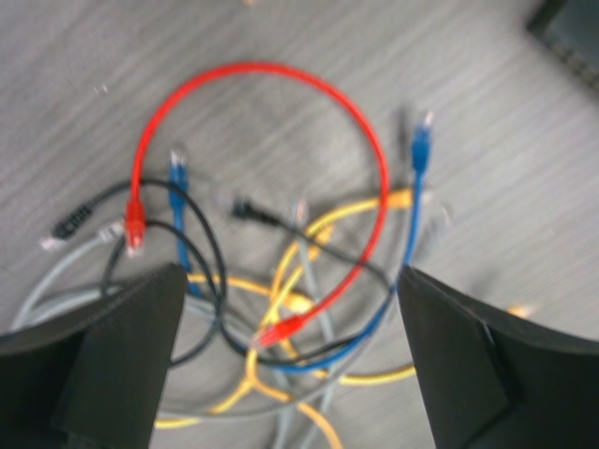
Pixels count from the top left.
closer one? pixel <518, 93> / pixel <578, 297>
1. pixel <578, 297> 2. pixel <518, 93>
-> 2.
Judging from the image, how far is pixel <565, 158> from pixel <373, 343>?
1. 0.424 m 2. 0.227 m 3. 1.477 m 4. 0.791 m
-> 2.
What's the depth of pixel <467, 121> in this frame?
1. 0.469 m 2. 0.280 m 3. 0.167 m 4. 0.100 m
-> 2.
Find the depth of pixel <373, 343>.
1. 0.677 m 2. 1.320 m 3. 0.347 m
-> 3.
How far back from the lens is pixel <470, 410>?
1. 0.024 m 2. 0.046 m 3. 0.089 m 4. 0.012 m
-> 3.
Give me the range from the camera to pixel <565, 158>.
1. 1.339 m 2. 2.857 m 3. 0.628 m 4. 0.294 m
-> 4.
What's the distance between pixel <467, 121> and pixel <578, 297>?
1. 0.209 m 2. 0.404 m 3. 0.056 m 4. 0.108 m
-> 1.
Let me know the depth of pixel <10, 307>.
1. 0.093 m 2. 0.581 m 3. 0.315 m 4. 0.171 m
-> 3.
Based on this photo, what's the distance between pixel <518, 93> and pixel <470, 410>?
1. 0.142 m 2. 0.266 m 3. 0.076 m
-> 2.
